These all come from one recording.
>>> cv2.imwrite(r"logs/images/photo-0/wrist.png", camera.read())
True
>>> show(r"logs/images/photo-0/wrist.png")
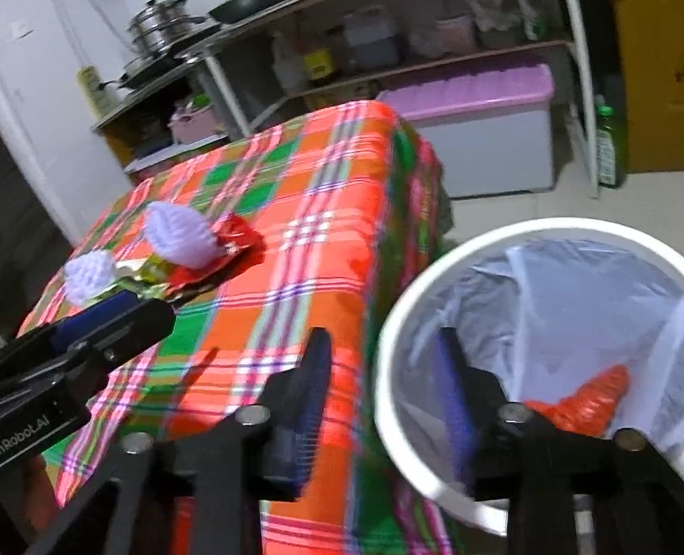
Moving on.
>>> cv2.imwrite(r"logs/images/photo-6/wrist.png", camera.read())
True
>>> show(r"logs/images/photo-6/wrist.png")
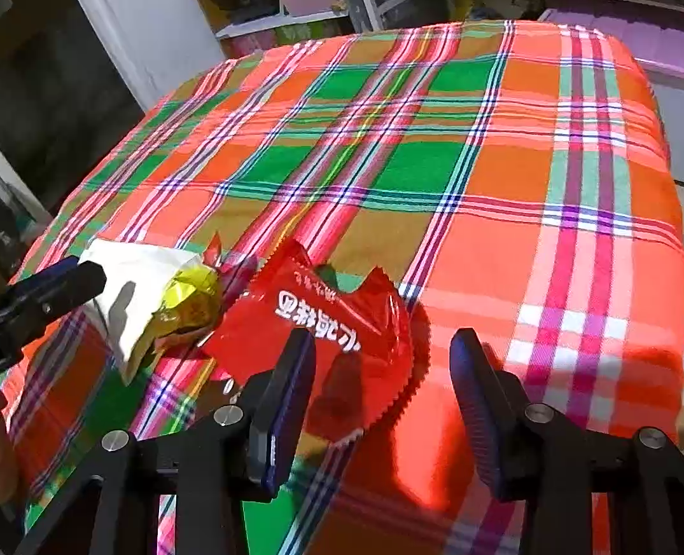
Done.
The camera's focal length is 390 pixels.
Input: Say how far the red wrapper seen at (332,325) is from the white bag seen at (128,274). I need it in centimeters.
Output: approx. 13.0cm
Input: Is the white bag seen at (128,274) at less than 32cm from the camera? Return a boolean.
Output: true
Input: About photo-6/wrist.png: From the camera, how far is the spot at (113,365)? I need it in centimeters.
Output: approx. 20.5cm
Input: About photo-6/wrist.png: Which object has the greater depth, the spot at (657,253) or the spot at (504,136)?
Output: the spot at (504,136)
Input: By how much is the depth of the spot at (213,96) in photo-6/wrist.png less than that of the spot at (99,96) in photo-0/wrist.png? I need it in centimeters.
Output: 84.3cm
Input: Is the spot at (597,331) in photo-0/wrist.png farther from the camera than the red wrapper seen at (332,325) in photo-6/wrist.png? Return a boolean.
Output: true
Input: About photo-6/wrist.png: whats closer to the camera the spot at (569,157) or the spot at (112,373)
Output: the spot at (569,157)
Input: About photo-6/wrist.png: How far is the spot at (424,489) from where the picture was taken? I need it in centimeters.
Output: approx. 11.4cm
